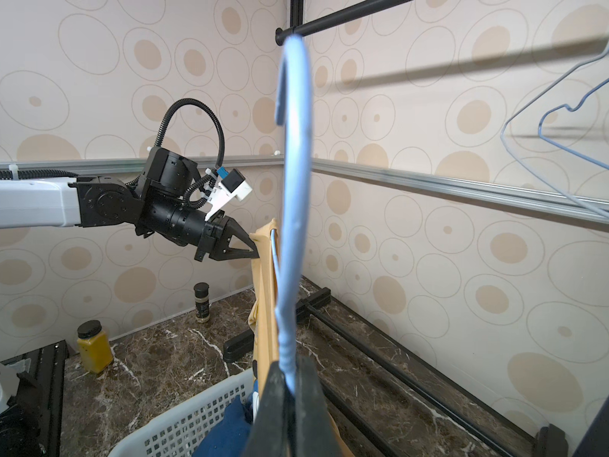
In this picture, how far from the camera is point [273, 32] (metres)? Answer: 0.784
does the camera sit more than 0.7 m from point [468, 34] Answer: No.
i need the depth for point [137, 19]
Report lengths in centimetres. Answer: 56.4
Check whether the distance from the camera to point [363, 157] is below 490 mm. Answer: No.
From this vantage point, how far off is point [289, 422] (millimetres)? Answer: 74
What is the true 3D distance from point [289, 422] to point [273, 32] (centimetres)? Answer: 94.8
